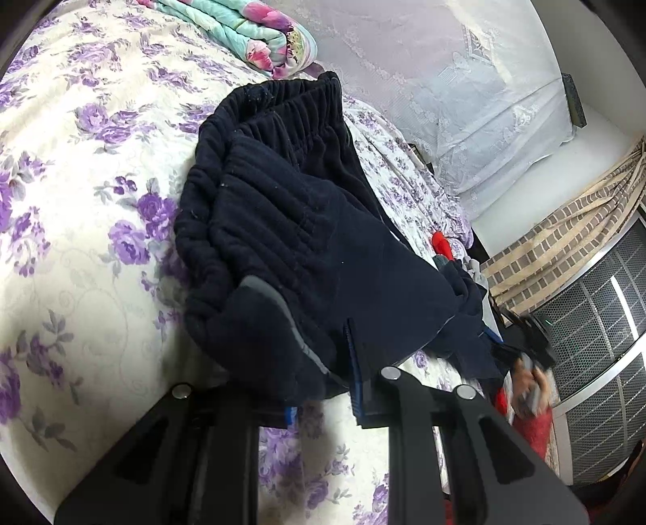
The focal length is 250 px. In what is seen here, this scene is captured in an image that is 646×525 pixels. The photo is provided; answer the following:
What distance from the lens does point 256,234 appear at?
9.2 centimetres

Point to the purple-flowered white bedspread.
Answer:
[81, 201]

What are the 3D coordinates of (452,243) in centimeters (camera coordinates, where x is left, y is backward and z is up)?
(-52.7, -89.2, 8.6)

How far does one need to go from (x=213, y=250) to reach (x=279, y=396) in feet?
0.18

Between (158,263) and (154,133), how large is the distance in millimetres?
75

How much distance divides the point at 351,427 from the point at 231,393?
87mm

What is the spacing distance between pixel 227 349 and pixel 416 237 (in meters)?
0.52

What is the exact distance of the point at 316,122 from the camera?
0.584 feet

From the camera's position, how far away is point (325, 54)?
584 mm

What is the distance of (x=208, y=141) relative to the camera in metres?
0.10

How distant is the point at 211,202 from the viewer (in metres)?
0.09

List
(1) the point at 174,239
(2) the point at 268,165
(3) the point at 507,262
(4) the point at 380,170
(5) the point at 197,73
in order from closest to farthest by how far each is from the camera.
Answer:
(1) the point at 174,239
(2) the point at 268,165
(5) the point at 197,73
(4) the point at 380,170
(3) the point at 507,262

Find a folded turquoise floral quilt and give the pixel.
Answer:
[250, 32]

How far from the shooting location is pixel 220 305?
0.233 ft

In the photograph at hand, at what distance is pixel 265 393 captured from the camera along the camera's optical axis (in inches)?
2.67

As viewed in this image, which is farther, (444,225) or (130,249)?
(444,225)

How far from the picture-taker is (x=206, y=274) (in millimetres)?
76

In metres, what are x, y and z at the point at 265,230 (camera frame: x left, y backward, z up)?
(0.022, -0.095, 0.014)

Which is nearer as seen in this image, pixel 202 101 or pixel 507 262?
pixel 202 101

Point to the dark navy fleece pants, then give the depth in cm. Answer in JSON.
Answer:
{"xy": [282, 225], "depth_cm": 10.3}
